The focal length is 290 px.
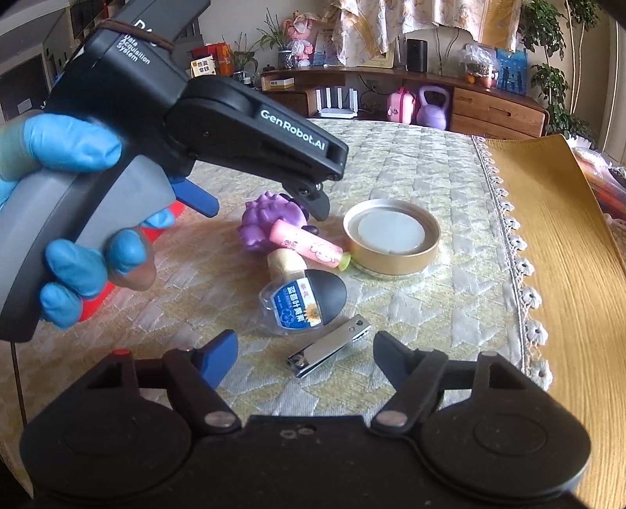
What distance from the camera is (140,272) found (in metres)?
0.120

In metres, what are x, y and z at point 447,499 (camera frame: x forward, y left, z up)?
(0.033, -0.024, -0.039)

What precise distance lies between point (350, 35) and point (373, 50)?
168 mm

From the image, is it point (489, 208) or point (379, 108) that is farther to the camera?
point (379, 108)

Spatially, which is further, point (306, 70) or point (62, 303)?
point (306, 70)

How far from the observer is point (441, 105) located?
1.243 meters

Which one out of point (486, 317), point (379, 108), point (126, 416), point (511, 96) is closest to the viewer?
point (126, 416)

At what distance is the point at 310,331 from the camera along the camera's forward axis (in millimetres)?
179

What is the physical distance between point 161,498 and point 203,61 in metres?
2.495

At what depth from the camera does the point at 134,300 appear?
0.209m

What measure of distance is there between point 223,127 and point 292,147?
0.030 m

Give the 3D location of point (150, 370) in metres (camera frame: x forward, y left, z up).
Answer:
(0.080, 0.050, -0.033)

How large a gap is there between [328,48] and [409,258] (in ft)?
6.263

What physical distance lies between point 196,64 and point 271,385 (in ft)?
7.890

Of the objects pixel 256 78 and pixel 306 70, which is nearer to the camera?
pixel 306 70

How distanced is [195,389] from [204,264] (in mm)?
181

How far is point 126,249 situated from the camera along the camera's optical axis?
10.5 cm

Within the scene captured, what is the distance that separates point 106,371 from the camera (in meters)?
0.070

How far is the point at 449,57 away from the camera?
4.043 ft

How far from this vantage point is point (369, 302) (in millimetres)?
193

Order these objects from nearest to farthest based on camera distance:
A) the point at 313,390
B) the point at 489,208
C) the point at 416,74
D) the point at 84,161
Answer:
the point at 84,161, the point at 313,390, the point at 489,208, the point at 416,74

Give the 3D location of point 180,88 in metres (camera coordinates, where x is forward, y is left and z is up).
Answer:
(0.095, 0.052, 0.073)

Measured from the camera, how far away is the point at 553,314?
164 millimetres
